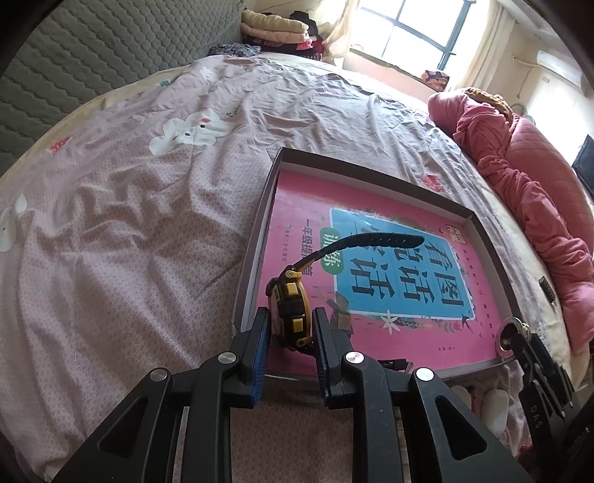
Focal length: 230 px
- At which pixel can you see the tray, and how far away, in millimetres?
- 260,227, 175 mm
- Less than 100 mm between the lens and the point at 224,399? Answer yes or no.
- yes
